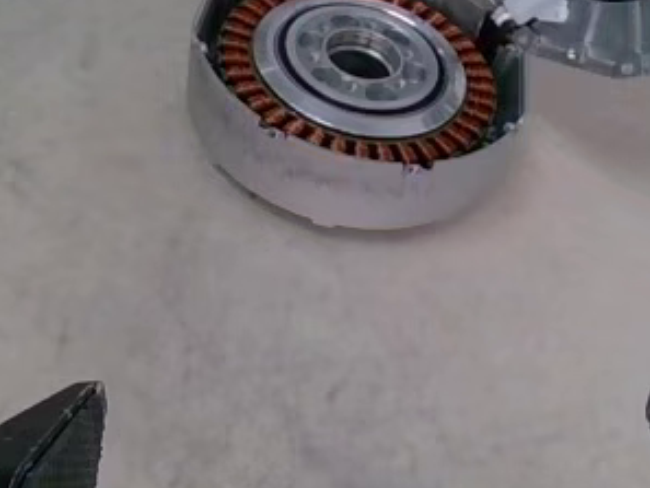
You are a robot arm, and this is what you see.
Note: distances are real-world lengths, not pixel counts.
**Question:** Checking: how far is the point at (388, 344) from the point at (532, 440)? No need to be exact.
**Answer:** approximately 4 cm

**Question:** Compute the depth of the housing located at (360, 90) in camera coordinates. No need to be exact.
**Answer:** approximately 22 cm

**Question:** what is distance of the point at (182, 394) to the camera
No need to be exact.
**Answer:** approximately 18 cm

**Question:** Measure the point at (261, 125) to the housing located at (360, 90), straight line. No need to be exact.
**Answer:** approximately 3 cm

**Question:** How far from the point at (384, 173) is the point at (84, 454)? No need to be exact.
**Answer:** approximately 12 cm

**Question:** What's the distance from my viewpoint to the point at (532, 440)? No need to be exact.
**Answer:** approximately 19 cm

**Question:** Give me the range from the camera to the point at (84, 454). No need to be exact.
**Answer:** approximately 10 cm

